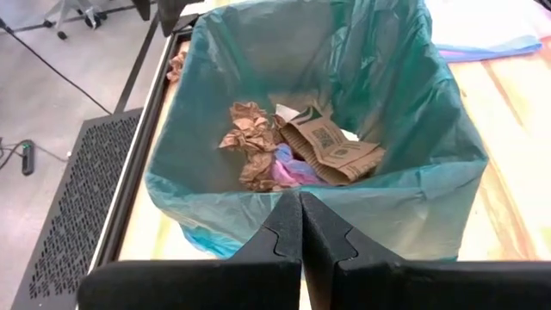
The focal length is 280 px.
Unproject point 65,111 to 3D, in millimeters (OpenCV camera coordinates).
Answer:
(-1458, -318, 1897)

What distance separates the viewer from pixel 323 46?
307mm

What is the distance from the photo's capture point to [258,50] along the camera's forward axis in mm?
304

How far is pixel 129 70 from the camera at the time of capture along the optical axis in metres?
2.013

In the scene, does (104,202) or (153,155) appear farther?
(104,202)

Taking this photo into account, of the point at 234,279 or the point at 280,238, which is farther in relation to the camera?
the point at 280,238

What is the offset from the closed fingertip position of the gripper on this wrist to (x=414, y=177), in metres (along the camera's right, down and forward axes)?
(0.058, -0.009, 0.029)

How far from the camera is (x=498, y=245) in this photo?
31.9 centimetres

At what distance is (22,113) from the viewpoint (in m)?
1.971

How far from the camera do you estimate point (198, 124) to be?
255 mm

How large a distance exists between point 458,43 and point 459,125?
431mm

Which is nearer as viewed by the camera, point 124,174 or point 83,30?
point 124,174

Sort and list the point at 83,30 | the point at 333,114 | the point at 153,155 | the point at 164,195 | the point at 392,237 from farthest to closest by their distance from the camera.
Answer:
1. the point at 83,30
2. the point at 333,114
3. the point at 153,155
4. the point at 164,195
5. the point at 392,237

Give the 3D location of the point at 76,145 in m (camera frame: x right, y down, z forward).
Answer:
(-0.612, -0.036, 0.838)

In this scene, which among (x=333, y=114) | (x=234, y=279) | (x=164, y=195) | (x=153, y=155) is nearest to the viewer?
(x=234, y=279)

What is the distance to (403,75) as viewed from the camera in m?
0.226

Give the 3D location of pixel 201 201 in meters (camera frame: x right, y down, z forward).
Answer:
(-0.043, 0.025, 0.158)

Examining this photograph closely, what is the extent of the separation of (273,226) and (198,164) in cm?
19.1

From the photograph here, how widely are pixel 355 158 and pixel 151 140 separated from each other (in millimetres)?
394

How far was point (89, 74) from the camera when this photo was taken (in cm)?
208.5

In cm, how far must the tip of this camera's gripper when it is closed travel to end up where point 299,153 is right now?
21.0

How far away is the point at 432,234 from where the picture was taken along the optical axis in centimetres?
15.6

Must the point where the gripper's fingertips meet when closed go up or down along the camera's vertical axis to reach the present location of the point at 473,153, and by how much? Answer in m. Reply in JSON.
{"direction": "up", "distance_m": 0.021}

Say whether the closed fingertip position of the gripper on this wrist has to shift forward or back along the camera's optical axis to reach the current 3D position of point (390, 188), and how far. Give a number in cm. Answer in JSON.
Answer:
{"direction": "forward", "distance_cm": 2.8}

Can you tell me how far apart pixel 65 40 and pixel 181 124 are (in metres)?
3.015

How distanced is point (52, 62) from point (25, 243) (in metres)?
1.614

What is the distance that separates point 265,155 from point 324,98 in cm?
10.4
